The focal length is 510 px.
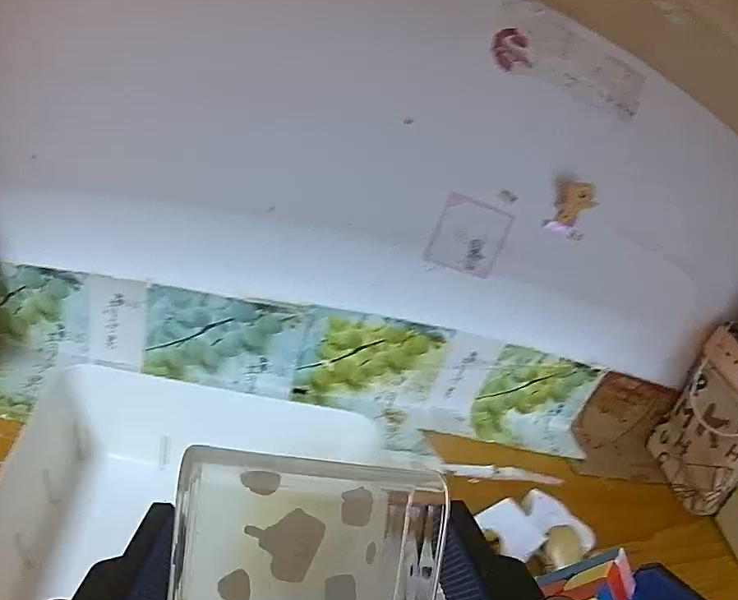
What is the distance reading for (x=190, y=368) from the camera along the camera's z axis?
0.48 m

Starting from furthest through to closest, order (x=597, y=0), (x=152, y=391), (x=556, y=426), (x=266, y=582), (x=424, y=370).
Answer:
(x=556, y=426)
(x=424, y=370)
(x=597, y=0)
(x=152, y=391)
(x=266, y=582)

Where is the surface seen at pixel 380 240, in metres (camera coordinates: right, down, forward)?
(0.011, -0.054, 0.459)

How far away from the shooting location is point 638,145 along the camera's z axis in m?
0.45

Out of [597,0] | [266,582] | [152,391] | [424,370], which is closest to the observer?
[266,582]

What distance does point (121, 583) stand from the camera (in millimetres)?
71

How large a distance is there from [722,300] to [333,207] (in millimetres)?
526

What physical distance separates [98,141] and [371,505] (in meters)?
0.40

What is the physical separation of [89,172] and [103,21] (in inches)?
5.30

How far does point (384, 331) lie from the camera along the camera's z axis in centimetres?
50.1

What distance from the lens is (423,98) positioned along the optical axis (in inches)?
16.01

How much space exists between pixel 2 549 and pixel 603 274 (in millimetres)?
587

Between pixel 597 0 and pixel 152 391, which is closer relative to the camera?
pixel 152 391

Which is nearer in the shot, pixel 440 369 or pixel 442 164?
pixel 442 164

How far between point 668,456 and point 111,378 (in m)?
0.69

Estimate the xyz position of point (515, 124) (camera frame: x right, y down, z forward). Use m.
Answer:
(0.135, -0.162, 0.428)

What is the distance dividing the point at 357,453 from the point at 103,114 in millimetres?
348

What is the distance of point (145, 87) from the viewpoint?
0.36m

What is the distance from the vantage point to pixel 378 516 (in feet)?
0.34

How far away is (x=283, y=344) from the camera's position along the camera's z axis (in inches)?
19.21

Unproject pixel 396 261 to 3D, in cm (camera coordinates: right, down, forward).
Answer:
(2.6, -3.6, 47.0)

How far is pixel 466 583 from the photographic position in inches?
3.36

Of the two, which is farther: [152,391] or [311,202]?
[311,202]
